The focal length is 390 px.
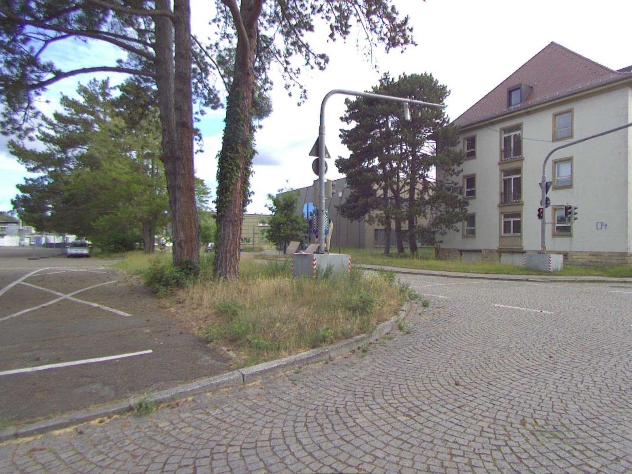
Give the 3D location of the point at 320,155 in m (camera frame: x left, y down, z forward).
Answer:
(-0.18, -2.58, 12.78)

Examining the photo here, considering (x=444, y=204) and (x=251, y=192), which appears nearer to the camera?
(x=251, y=192)

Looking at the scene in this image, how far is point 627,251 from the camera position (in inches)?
971

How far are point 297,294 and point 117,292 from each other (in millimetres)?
4652

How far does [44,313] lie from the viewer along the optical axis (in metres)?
7.44

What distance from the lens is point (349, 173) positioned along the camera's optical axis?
34985 mm

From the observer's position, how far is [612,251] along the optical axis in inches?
985

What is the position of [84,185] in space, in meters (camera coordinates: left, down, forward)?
(21.24, -4.55, 37.20)

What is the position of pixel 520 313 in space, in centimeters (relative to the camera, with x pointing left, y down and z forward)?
(-437, 157, 805)

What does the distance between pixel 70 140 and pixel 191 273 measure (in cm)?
3819

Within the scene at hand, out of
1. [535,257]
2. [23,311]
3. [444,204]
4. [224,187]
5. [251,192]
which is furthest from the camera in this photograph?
[444,204]

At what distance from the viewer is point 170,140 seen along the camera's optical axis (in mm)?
11105

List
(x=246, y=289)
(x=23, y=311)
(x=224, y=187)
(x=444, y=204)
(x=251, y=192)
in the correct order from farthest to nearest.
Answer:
(x=444, y=204), (x=251, y=192), (x=224, y=187), (x=246, y=289), (x=23, y=311)

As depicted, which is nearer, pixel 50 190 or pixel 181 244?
pixel 181 244

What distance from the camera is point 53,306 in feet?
26.6

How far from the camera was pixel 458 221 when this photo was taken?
36.3m

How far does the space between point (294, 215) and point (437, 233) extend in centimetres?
1453

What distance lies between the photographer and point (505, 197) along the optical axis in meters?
33.8

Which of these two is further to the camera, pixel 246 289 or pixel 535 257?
pixel 535 257

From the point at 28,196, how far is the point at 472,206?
4081 centimetres

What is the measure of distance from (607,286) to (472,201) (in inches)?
905

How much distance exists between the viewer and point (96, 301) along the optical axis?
335 inches

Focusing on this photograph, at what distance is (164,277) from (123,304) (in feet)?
5.80
